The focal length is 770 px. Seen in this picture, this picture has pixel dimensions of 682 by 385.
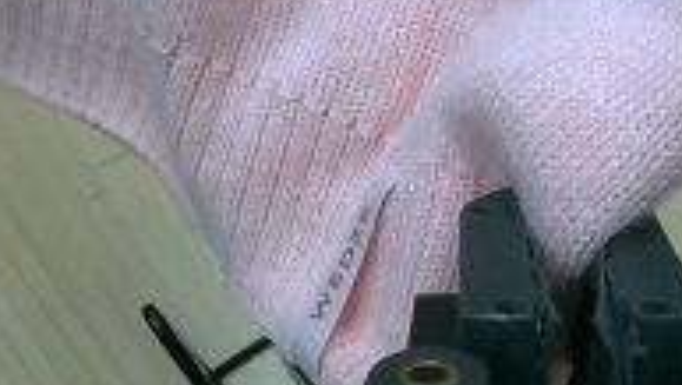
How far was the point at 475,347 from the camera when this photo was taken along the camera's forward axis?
3.00 inches

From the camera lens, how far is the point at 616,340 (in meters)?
0.077

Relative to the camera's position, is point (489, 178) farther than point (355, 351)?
No

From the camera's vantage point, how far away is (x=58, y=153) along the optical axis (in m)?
0.471

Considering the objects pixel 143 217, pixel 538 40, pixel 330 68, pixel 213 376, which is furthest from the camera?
pixel 143 217

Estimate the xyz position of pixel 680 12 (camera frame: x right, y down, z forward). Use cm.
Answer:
(4.0, -2.2, 8.6)

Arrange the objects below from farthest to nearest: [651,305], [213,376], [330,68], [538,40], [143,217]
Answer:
[143,217]
[213,376]
[330,68]
[538,40]
[651,305]

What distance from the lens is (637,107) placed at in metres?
0.086

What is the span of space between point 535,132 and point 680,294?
28 mm

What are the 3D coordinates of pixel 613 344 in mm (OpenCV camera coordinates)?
(29, 16, 77)

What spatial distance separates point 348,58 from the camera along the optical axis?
135mm

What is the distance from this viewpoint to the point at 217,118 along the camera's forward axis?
144 millimetres

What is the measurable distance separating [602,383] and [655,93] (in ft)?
0.112

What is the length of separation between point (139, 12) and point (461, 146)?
6.2 cm

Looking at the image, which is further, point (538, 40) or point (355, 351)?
point (355, 351)

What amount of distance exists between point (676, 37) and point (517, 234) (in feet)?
0.099

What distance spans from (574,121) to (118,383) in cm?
32.0

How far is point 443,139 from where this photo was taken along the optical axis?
122mm

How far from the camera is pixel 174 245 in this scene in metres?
0.411

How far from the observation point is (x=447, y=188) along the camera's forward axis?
0.123 m

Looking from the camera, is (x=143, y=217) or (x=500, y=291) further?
(x=143, y=217)

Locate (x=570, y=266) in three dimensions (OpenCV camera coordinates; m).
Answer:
(0.029, 0.009, 0.092)
